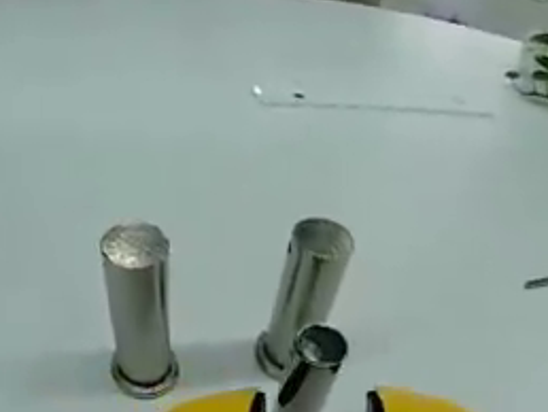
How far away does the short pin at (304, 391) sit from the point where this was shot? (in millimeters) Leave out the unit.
113
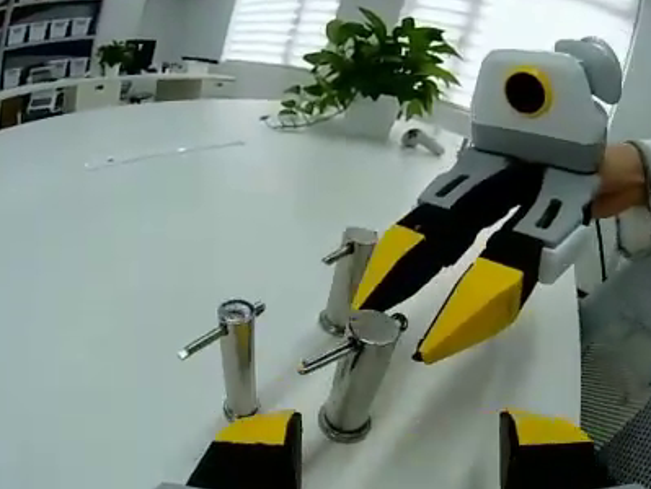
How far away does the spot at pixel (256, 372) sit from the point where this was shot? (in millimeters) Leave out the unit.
173
